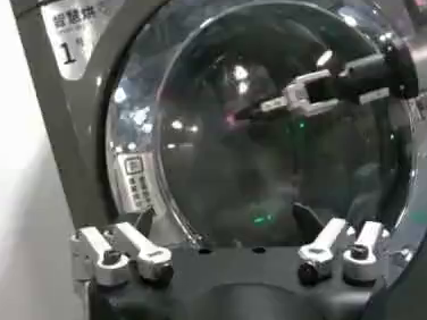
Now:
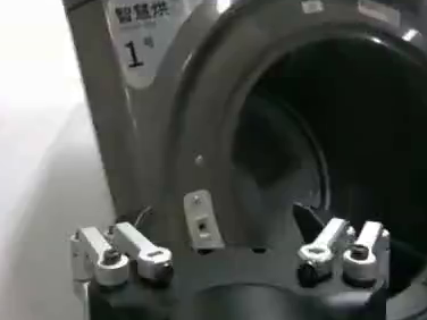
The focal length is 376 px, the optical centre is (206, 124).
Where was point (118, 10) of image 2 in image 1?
[54, 17]
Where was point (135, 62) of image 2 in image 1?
[69, 60]
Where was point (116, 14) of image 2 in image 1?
[52, 20]
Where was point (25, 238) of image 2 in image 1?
[31, 211]
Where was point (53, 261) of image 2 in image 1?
[57, 230]
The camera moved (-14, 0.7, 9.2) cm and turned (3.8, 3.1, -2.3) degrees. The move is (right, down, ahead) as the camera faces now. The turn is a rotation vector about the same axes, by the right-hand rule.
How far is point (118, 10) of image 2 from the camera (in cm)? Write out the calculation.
In image 1: (54, 17)
Lens distortion: small
Corrected for the turn = (54, 17) rotated by (-3.8, -3.1, 2.3) degrees = (37, 35)
Disparity in x = 37 - 118 = -81 px
Pixels from centre = 37 - 206 = -169 px
Depth = (focal length · move right - pixels from centre · move ahead) / disparity = (376 · (-14) - (-169) · 9.2) / (-81) = (-5264 - (-1554.8)) / (-81) = -3709.2 / (-81) = 45.8 cm
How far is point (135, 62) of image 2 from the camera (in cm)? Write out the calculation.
In image 1: (69, 60)
Lens distortion: small
Corrected for the turn = (69, 60) rotated by (-3.8, -3.1, 2.3) degrees = (49, 78)
Disparity in x = 49 - 135 = -86 px
Pixels from centre = 49 - 206 = -157 px
Depth = (focal length · move right - pixels from centre · move ahead) / disparity = (376 · (-14) - (-157) · 9.2) / (-86) = (-5264 - (-1444.4)) / (-86) = -3819.6 / (-86) = 44.4 cm
